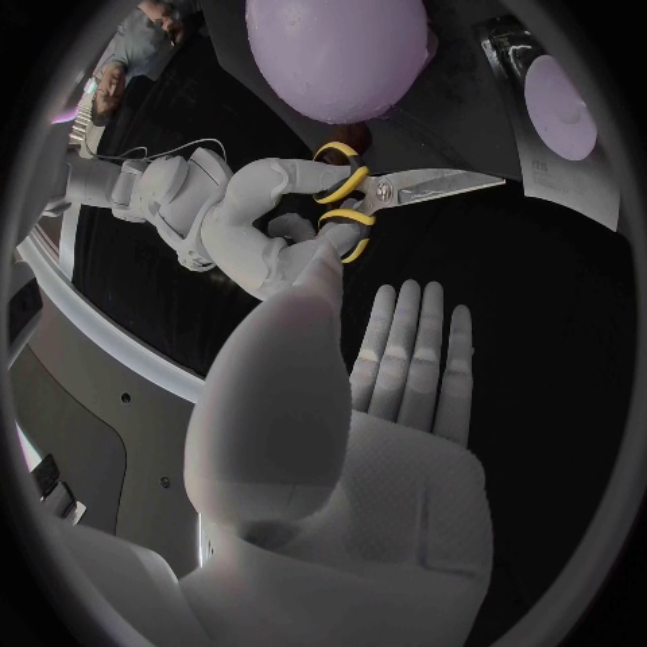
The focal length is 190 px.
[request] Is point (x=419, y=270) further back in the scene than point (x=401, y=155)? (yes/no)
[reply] yes
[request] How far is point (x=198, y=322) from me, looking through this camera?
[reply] about 1192 millimetres
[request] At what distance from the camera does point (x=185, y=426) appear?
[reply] about 1062 millimetres
